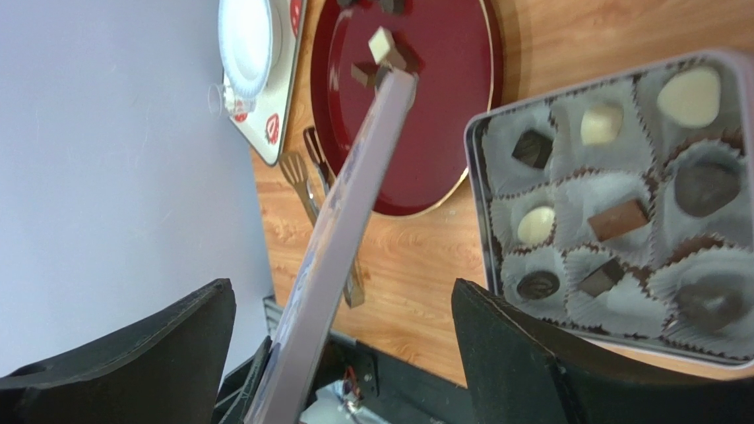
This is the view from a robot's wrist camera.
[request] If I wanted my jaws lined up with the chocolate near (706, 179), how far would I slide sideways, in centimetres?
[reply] Right by 22.4cm
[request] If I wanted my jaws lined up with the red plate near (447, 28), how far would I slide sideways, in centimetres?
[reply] Right by 10.2cm
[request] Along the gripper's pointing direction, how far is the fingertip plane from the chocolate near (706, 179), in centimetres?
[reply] 10.9cm
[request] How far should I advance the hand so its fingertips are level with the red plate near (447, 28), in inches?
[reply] 13.4in
